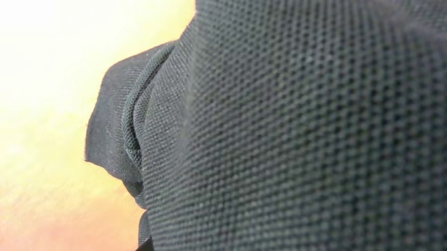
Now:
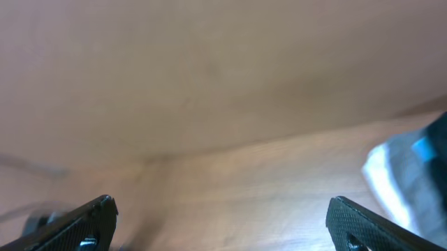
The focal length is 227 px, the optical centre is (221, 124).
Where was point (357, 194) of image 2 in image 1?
out of view
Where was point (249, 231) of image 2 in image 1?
out of view
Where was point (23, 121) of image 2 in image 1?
out of view
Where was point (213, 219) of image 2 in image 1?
out of view
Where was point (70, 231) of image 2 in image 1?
on the gripper
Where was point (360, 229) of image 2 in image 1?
on the gripper
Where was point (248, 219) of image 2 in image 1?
out of view
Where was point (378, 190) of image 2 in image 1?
out of view
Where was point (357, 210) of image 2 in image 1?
on the gripper
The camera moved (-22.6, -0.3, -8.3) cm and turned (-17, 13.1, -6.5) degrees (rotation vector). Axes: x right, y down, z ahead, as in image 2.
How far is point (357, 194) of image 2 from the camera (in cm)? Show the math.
In image 1: out of view, so can't triangulate
Depth by eye ≈ 49.0 cm
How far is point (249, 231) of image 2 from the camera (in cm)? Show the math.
In image 1: out of view, so can't triangulate
Depth by eye ≈ 54.1 cm
